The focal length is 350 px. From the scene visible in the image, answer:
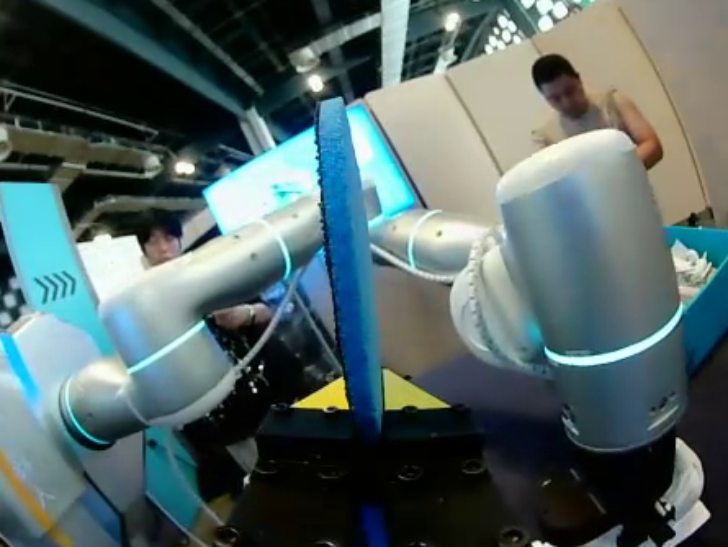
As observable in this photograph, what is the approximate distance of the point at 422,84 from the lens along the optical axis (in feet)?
6.427

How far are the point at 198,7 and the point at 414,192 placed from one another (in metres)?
3.657

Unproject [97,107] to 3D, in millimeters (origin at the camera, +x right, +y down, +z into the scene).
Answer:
(-3601, -2109, 3164)

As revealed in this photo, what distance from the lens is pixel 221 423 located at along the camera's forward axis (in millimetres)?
1135

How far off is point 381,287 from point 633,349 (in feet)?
6.532

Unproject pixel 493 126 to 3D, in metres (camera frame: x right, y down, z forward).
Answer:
(0.884, -0.988, 2.080)

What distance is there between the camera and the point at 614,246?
5.22 inches

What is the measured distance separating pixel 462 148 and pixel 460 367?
5.202 ft

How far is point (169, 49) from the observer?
121.85 inches

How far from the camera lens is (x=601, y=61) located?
166.9 cm

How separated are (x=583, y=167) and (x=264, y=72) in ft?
19.839

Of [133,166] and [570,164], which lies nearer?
[570,164]

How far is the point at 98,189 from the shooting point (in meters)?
4.356

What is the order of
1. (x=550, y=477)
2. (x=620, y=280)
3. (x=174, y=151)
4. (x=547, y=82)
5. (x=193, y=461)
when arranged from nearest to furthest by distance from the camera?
1. (x=620, y=280)
2. (x=550, y=477)
3. (x=547, y=82)
4. (x=193, y=461)
5. (x=174, y=151)

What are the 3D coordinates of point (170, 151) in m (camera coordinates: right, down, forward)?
(-3.339, -2.022, 4.981)

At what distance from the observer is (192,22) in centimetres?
302.8

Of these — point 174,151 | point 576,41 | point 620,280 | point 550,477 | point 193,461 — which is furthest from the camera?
point 174,151

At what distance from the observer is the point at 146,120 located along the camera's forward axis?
13.298 feet

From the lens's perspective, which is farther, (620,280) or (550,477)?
(550,477)

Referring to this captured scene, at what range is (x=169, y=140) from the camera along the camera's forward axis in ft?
15.543

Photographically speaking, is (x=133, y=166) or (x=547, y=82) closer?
(x=547, y=82)

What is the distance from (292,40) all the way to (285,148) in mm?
3958

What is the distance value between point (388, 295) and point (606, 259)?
200.3 centimetres
